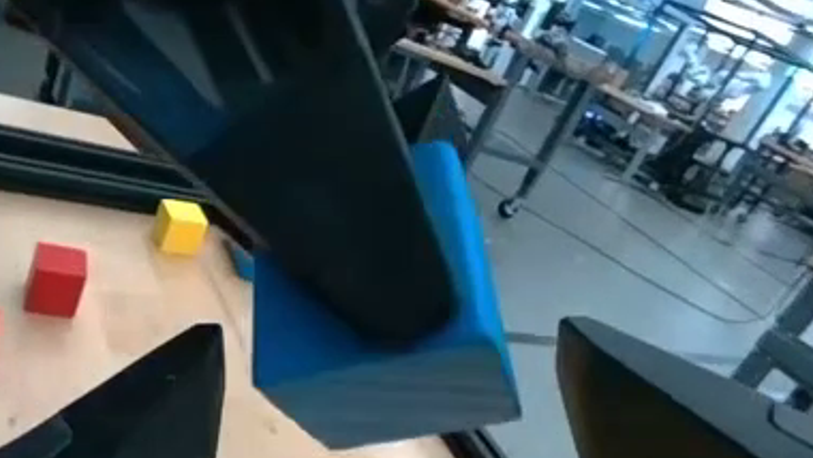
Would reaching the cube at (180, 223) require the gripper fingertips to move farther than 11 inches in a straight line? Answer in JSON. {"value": true}
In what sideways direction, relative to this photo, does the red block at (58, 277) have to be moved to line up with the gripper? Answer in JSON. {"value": "right"}
